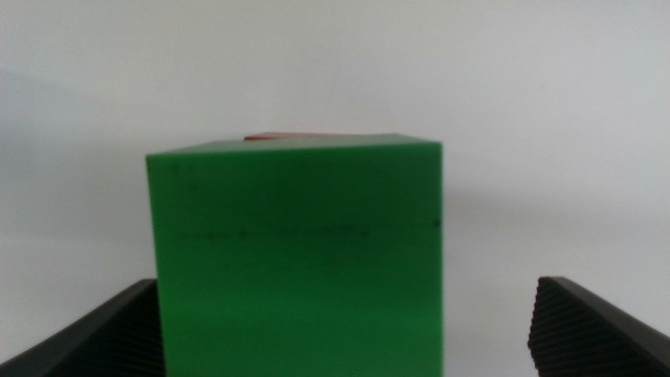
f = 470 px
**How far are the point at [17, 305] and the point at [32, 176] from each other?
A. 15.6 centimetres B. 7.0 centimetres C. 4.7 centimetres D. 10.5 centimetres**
C. 4.7 centimetres

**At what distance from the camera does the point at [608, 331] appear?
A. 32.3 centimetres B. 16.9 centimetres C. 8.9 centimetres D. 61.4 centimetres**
C. 8.9 centimetres

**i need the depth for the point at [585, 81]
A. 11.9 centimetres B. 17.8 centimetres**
B. 17.8 centimetres

